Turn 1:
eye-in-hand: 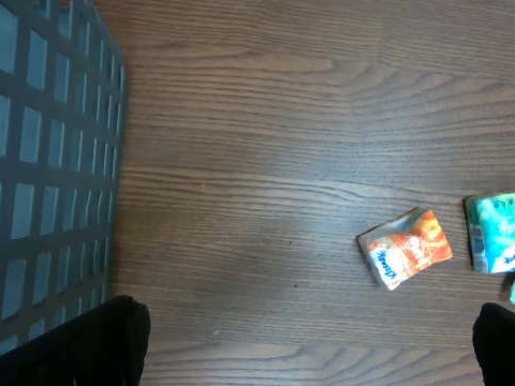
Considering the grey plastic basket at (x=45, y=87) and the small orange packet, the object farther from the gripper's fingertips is the small orange packet.
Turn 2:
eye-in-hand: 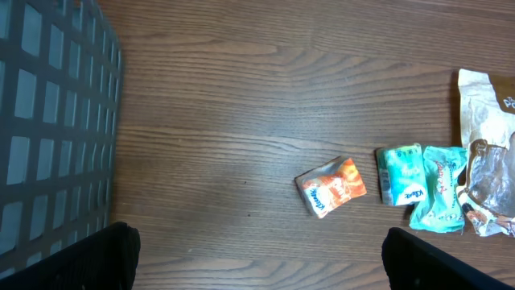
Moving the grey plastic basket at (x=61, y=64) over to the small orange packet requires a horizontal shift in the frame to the right.
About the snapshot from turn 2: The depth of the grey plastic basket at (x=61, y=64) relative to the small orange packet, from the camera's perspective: closer.
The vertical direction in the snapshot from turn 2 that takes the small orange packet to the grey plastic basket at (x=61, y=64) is up.
